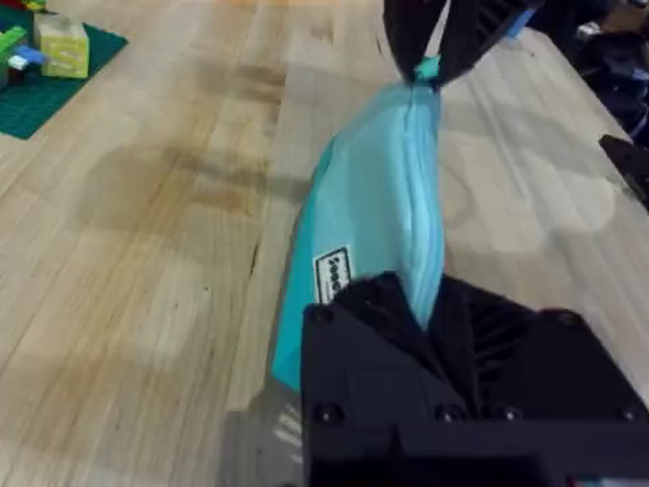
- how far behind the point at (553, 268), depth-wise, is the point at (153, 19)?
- 0.067 metres
